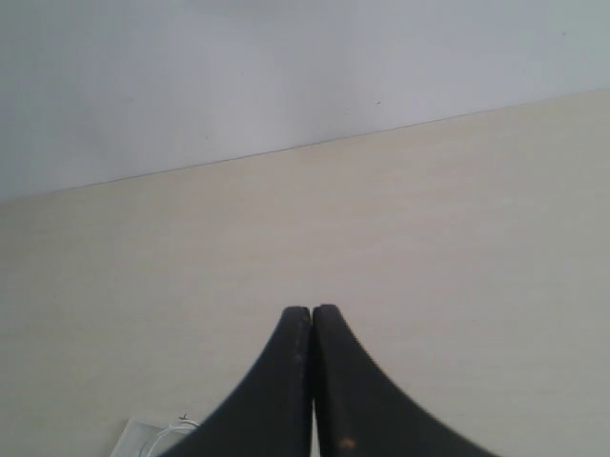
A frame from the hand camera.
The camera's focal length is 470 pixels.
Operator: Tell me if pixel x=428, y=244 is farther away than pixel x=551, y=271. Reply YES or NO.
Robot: YES
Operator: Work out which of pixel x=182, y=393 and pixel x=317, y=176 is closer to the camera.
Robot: pixel x=182, y=393
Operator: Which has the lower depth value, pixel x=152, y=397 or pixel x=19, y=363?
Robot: pixel x=152, y=397
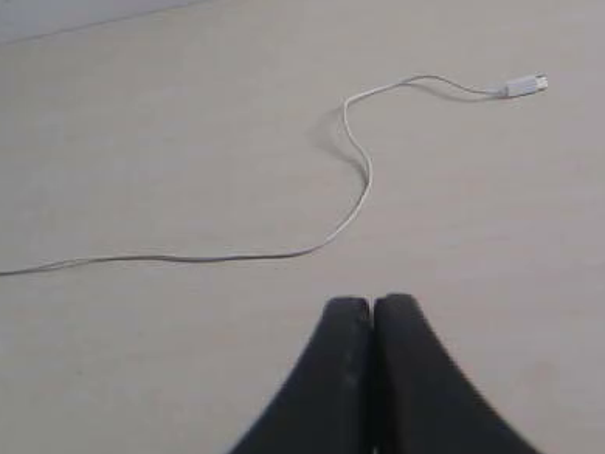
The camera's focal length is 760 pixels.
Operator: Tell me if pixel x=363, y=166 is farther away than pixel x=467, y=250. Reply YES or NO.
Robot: YES
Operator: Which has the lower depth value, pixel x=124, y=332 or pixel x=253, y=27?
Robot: pixel x=124, y=332
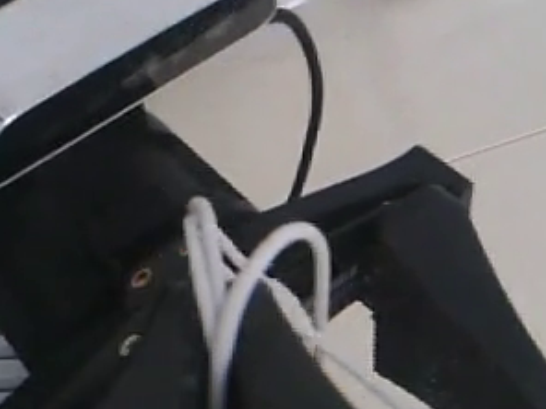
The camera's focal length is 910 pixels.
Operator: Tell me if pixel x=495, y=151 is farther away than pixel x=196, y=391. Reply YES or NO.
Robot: YES
